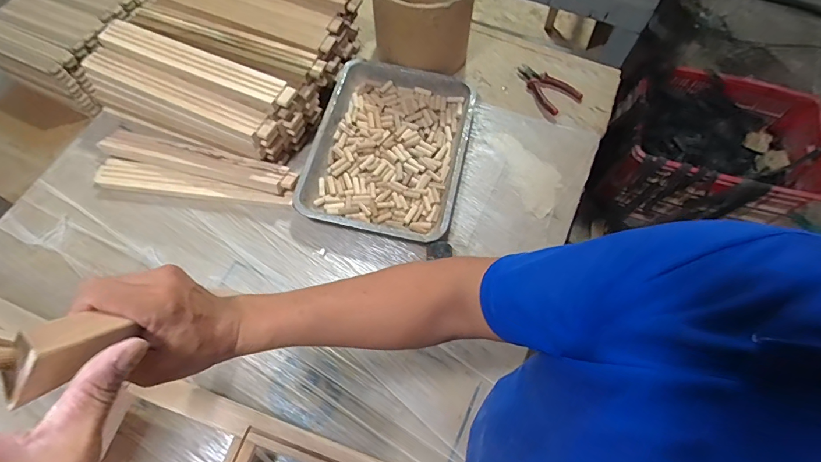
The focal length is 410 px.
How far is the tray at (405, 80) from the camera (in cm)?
84.1
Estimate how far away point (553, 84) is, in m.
0.93
